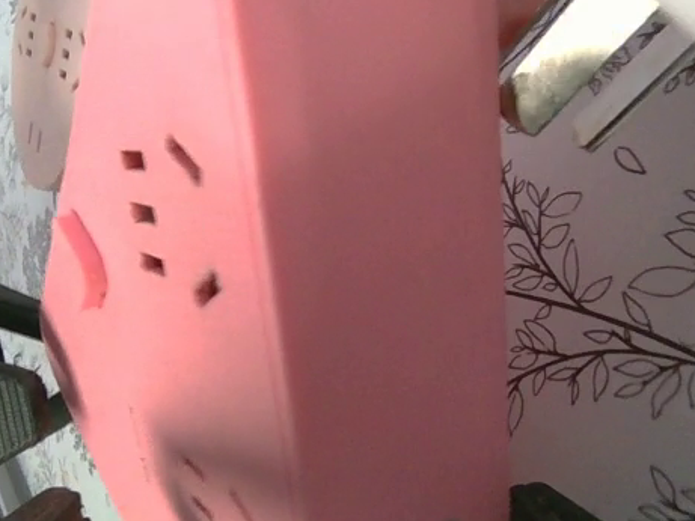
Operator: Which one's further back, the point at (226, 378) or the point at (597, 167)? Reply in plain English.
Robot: the point at (597, 167)
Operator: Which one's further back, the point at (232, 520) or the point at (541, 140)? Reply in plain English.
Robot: the point at (541, 140)
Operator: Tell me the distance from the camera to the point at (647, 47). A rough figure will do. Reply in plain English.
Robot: 96 mm.
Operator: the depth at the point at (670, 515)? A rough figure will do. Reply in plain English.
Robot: 90 mm.
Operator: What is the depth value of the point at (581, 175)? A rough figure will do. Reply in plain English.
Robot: I'd say 102 mm.
